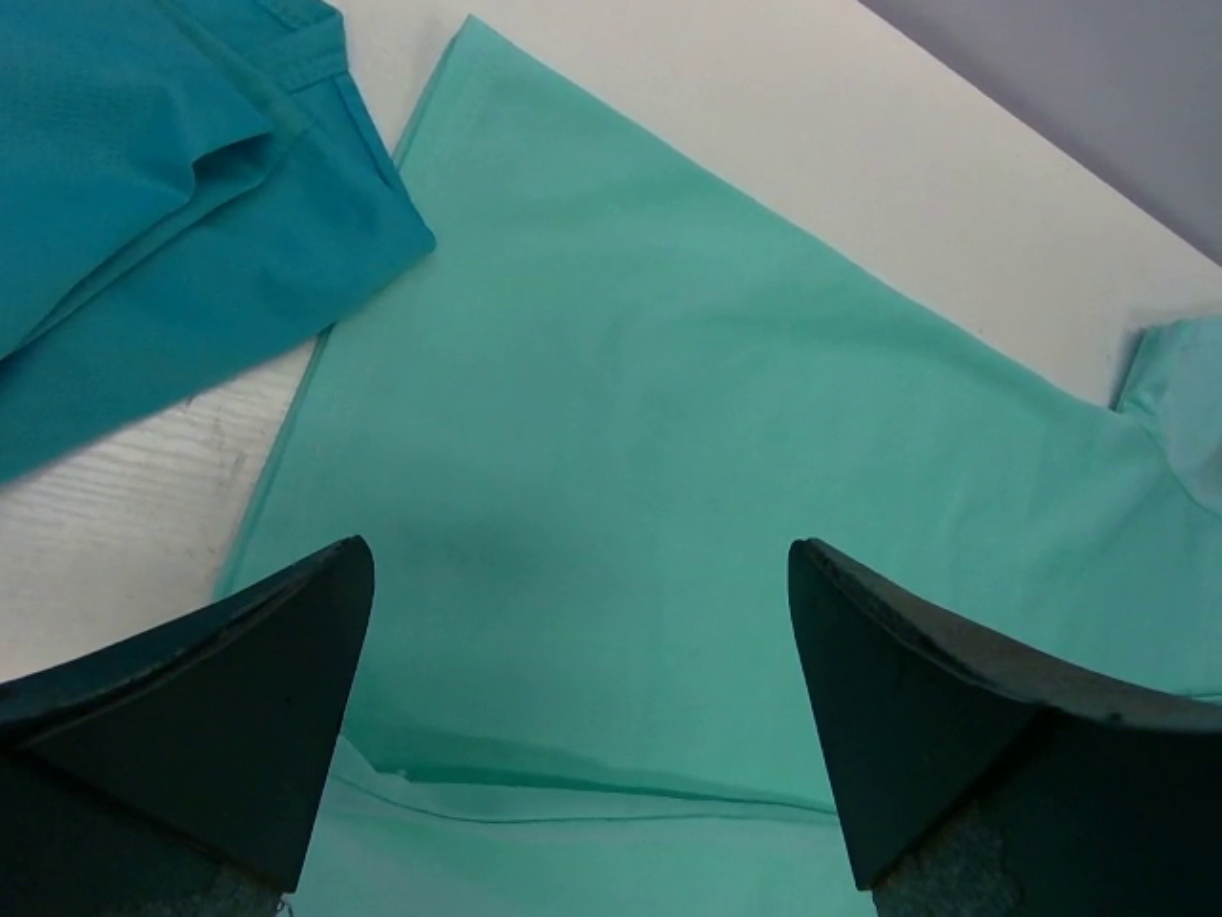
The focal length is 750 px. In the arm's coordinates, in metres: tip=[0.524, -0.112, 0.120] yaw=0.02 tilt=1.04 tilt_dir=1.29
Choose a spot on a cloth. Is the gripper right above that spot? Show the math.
Cloth: pixel (205, 201)
Spot straight below the gripper: (452, 542)
Error right in the image ≈ -0.073 m
Error up in the image ≈ 0.087 m
Image right, in the arm's axes = (cos(yaw), sin(yaw)) = (cos(0.02), sin(0.02)) = (1.000, 0.020)
Image up, in the arm's axes = (-sin(yaw), cos(yaw)) = (-0.020, 1.000)
Move = error right × image right + error up × image up = -0.073 × (1.000, 0.020) + 0.087 × (-0.020, 1.000) = (-0.075, 0.086) m
Target = tip + move = (0.524, -0.112) + (-0.075, 0.086) = (0.449, -0.026) m
Distance to move = √((-0.075)² + 0.086²) = 0.114 m
Lined up (within 0.02 m)? 0.114 ≥ 0.02, so no
